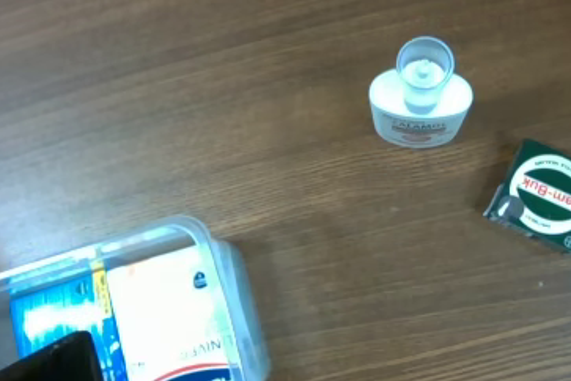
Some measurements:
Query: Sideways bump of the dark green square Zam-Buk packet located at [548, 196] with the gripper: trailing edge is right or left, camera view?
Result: left
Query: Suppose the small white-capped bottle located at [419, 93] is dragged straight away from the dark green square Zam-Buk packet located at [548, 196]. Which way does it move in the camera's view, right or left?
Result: left
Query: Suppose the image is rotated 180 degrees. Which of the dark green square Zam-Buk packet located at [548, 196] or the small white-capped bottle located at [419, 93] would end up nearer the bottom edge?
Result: the small white-capped bottle
